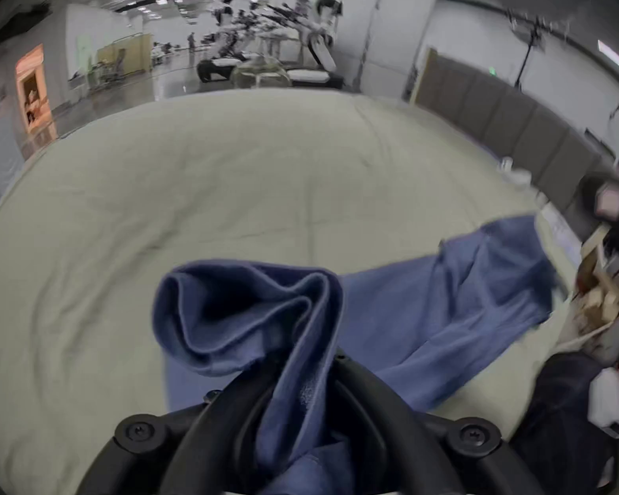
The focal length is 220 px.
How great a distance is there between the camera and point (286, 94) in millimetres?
700

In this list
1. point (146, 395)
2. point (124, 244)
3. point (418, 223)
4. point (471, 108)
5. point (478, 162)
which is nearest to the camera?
point (146, 395)

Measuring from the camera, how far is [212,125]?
43.3 cm

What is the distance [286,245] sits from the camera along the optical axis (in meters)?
0.244

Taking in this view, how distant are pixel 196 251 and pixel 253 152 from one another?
0.747 ft

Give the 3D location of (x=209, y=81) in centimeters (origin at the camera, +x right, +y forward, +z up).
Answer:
(-155.4, 262.0, 256.5)

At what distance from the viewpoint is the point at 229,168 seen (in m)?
0.326

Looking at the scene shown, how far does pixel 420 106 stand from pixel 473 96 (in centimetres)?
33.9

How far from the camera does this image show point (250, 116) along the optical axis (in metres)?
0.495

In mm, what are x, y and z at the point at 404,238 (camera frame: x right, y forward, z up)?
(127, 283, 12)

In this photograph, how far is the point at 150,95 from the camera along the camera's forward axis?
232.3cm

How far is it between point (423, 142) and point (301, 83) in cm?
196.2

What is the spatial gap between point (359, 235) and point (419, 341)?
0.489 feet

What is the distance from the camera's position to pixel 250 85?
112.1 cm

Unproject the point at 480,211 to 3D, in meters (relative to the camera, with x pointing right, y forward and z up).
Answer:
(0.364, 0.385, 0.076)

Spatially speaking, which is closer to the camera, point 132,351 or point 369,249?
point 132,351

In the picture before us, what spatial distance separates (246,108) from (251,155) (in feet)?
0.985

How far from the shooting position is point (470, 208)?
15.01 inches

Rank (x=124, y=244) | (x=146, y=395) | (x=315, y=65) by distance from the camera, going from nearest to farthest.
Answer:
(x=146, y=395) < (x=124, y=244) < (x=315, y=65)

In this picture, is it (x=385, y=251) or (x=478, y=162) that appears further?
(x=478, y=162)

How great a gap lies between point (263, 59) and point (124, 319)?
4.989 ft

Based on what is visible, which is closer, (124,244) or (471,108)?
(124,244)

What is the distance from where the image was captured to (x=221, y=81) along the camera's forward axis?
267.2 centimetres
